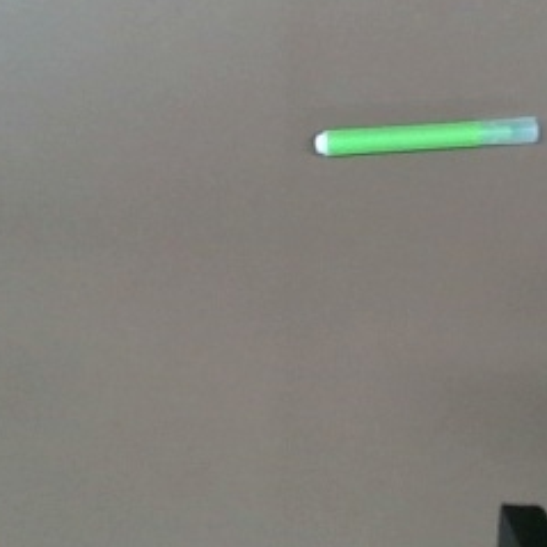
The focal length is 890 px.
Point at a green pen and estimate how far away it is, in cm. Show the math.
Location: (479, 131)
Endpoints: (314, 144), (538, 129)
Span in the image = sqrt((538 - 314)^2 + (144 - 129)^2) = 225 px
True span ≈ 13.6 cm
Distance = focal length * true span / span in the image = 890 * 13.6 / 225 = 53.8 cm
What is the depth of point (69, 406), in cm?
58.6
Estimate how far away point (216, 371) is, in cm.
57.5
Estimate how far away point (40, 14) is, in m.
0.547
